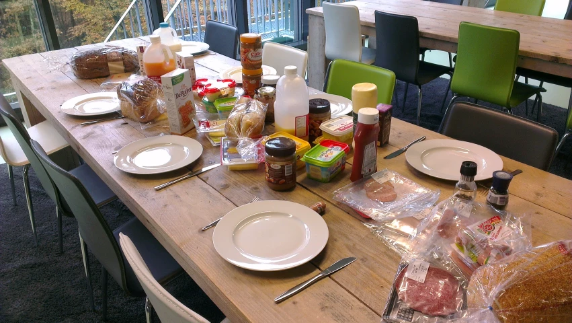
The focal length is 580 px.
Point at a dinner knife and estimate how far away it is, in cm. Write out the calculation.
Location: (316, 278)
Edges: (274, 301), (355, 257)
Size in the image = √((355 − 274)² + (301 − 257)²) = 92 px
Physical size ≈ 20.5 cm
Distance from the camera = focal length × physical size / size in the image = 580 × 20.5 / 92 = 129.2 cm
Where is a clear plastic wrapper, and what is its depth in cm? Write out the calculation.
Location: (386, 196)
Edges: (333, 194), (438, 198)
Size in the image = √((438 − 333)² + (198 − 194)²) = 105 px
Physical size ≈ 27.6 cm
Distance from the camera = focal length × physical size / size in the image = 580 × 27.6 / 105 = 152.5 cm
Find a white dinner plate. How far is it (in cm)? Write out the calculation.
Location: (270, 235)
Edges: (212, 239), (327, 231)
Size in the image = √((327 − 212)² + (239 − 231)²) = 115 px
Physical size ≈ 27.4 cm
Distance from the camera = focal length × physical size / size in the image = 580 × 27.4 / 115 = 138.2 cm
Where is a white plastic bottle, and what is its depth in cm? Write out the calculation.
Location: (292, 104)
Edges: (290, 65), (294, 135)
Size in the image = √((294 − 290)² + (135 − 65)²) = 70 px
Physical size ≈ 21.1 cm
Distance from the camera = focal length × physical size / size in the image = 580 × 21.1 / 70 = 174.8 cm
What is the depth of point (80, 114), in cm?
207.1
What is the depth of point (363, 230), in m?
1.428
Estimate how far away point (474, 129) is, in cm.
194.3
